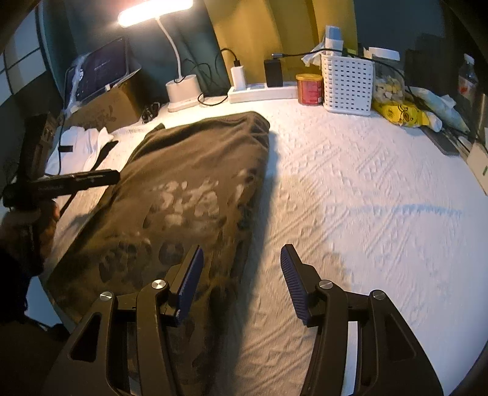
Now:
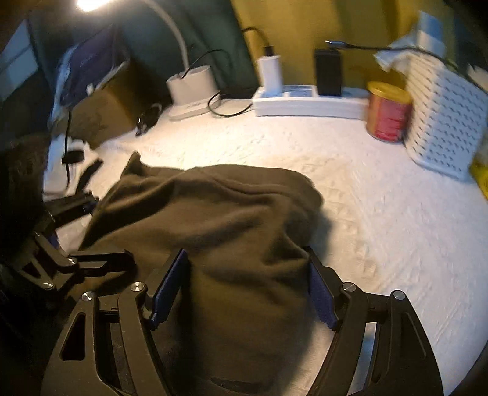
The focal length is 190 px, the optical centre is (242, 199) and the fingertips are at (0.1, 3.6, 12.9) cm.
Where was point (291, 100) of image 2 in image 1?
[251, 91]
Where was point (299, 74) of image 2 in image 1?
[256, 76]
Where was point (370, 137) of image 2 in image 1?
[300, 105]
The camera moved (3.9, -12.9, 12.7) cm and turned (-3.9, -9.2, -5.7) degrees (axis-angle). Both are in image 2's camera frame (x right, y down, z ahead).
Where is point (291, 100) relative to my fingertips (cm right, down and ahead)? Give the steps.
Same point in image 1: (251, 91)
Lens distortion: too large to triangulate
Depth by eye ≈ 22.1 cm
Right of the camera ≈ 6.5 cm
Down from the camera ≈ -13.1 cm
From the fingertips = (right, down, depth) − fingertips = (6.5, -13.1, 22.1) − (0.1, 3.6, 12.9) = (6.4, -16.7, 9.2) cm
If I closed now, would that point be between the fingertips? no
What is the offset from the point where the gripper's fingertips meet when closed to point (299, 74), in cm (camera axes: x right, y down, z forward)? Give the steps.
Same point in image 1: (256, 76)
Lens distortion: too large to triangulate
Depth by eye ≈ 23.4 cm
Right of the camera ≈ 8.7 cm
Down from the camera ≈ -19.1 cm
From the fingertips = (right, down, depth) − fingertips = (8.7, -19.1, 23.4) − (0.1, 3.6, 12.9) = (8.6, -22.7, 10.5) cm
If I closed now, would that point be between the fingertips? no
